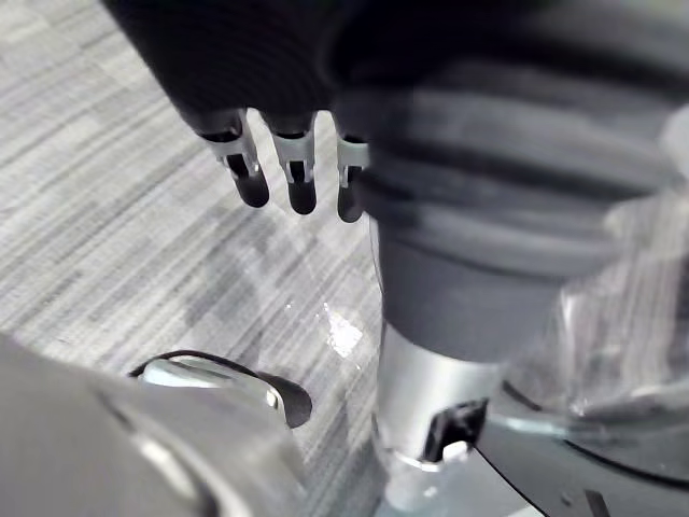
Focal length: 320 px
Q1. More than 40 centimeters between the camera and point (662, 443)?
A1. No

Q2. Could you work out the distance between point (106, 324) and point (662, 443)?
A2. 60.8 centimeters

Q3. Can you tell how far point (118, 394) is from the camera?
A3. 12.3 centimeters

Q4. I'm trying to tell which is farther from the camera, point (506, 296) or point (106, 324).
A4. Point (106, 324)

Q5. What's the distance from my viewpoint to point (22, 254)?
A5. 47.3 centimeters

